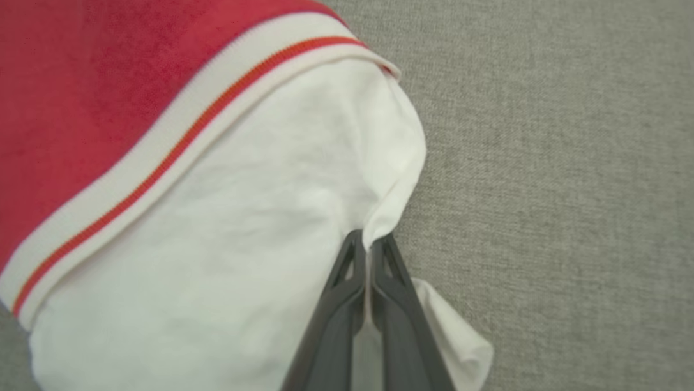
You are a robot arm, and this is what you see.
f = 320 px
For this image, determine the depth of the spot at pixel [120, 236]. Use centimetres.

9.6 cm

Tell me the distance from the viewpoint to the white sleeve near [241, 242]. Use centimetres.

9.4 cm

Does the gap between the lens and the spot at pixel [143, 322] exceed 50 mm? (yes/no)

yes

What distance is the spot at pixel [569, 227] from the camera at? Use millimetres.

100 mm

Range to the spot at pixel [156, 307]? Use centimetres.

9.0 cm

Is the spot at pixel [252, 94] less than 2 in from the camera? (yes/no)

no

